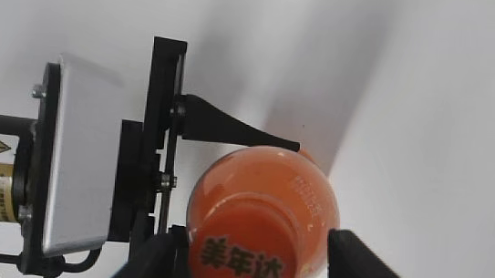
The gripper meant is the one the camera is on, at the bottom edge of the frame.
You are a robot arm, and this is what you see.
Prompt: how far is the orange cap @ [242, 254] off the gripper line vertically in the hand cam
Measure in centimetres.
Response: 0.5 centimeters up

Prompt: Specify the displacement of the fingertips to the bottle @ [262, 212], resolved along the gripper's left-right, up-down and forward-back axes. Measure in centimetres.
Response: 0.3 centimeters right, 1.4 centimeters up, 0.4 centimeters forward

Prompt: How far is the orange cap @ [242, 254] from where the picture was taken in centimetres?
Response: approx. 11.7 centimeters

